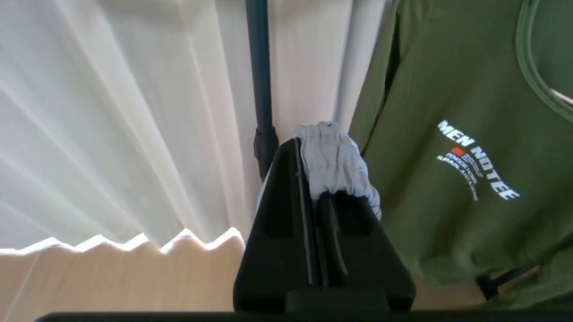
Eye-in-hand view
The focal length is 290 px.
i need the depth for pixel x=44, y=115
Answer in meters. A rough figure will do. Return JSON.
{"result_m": 0.58}
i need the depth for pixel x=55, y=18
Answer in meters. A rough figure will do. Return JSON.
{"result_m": 0.42}
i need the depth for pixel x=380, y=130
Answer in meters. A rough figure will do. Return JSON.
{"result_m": 0.51}
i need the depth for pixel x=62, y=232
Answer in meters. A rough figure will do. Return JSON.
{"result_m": 1.04}
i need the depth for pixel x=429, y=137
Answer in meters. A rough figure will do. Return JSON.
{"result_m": 0.44}
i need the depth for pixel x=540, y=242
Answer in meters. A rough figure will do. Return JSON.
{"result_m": 0.37}
